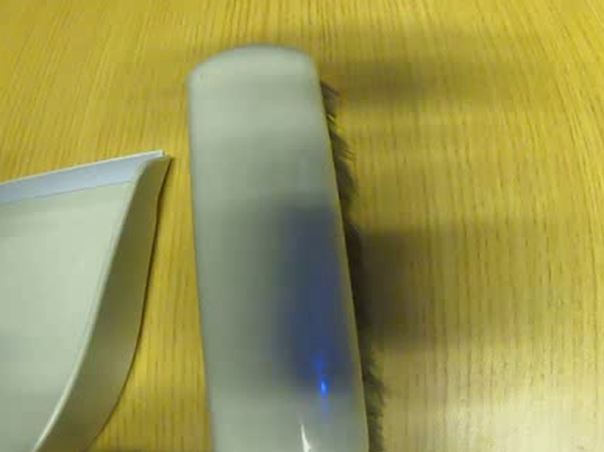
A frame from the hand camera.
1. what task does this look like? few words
sweeping up with a brush and dustpan
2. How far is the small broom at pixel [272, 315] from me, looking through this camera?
about 4.4in
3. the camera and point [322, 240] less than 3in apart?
no
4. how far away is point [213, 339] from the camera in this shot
about 4.4in
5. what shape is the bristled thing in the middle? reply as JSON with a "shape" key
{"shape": "long with a rounded end"}
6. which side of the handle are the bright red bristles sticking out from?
The bristles stick out on the right side, but they're dark, not bright red.
